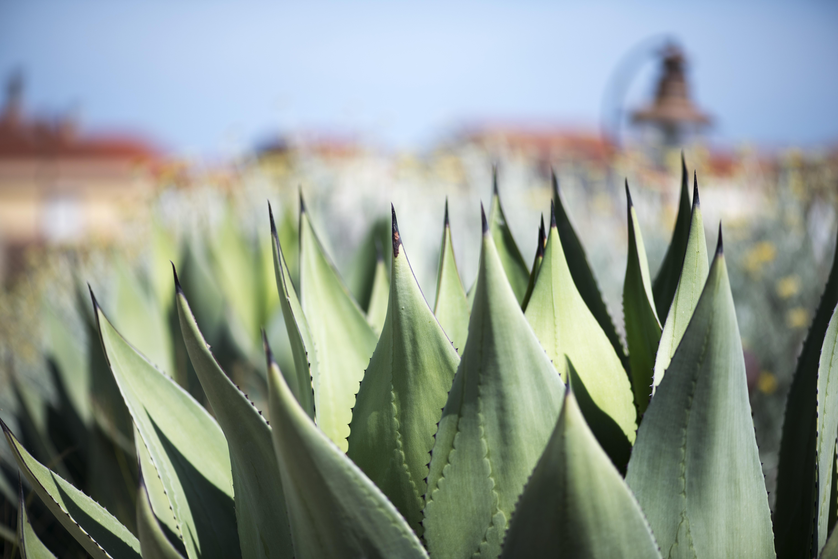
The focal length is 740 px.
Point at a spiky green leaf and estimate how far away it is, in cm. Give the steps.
Position in the image: (402, 393)
Edge pixels: (395, 212), (410, 524)
Apparent size = sqrt((410 - 395)^2 + (524 - 212)^2) = 312 px
Real size: about 24.2 cm
Distance = focal length * real size / apparent size = 740 * 24.2 / 312 = 57.4 cm
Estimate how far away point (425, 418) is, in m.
0.573
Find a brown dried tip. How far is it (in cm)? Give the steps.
Position in the image: (395, 233)
Edge pixels: (391, 203), (396, 255)
Apparent size = sqrt((396 - 391)^2 + (255 - 203)^2) = 52 px
Real size: about 3.8 cm
Distance = focal length * real size / apparent size = 740 * 3.8 / 52 = 54.1 cm
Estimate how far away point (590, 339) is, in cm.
61.9
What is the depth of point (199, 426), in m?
0.685
